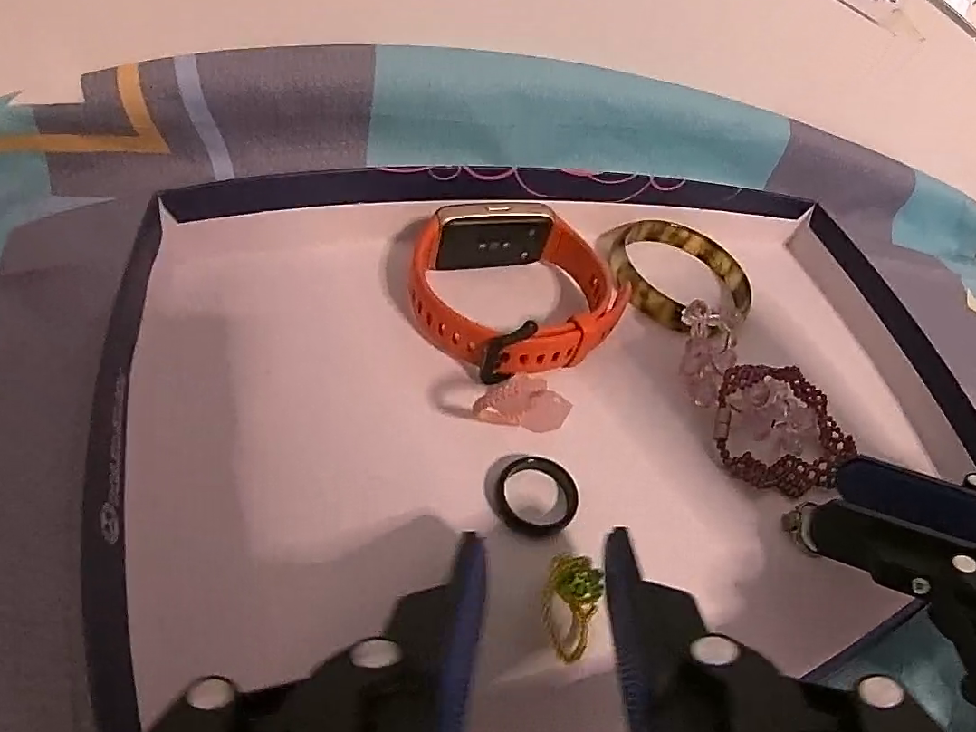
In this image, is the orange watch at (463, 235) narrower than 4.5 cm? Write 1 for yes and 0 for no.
0
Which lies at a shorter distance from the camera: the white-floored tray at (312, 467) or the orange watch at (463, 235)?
The white-floored tray.
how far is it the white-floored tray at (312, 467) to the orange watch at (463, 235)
9.1 cm.
